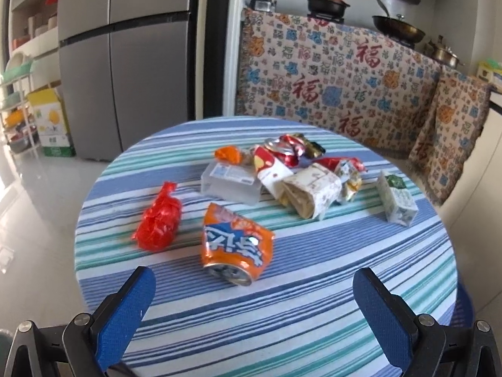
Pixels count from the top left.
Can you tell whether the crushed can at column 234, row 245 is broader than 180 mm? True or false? false
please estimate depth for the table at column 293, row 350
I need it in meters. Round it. The table at column 293, row 350 sits about 0.19 m away.
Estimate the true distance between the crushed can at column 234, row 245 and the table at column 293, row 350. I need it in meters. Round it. Looks like 0.12 m.
